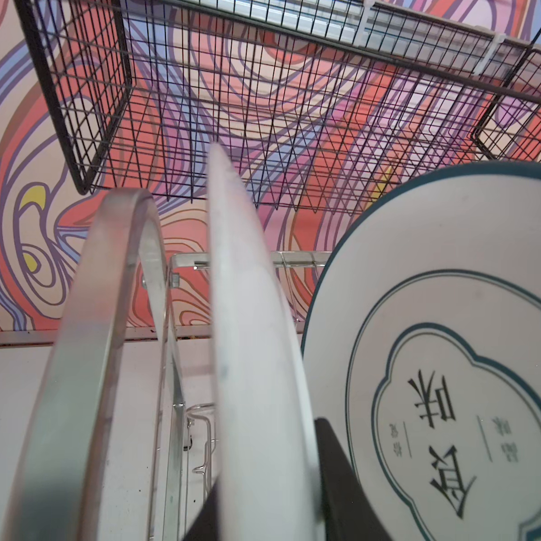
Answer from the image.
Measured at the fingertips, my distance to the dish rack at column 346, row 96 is 34.4 centimetres.
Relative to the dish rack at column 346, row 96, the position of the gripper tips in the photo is lower.
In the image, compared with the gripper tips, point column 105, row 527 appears lower.
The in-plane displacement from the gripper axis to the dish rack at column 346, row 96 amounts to 7.4 centimetres to the right and 9.4 centimetres up.
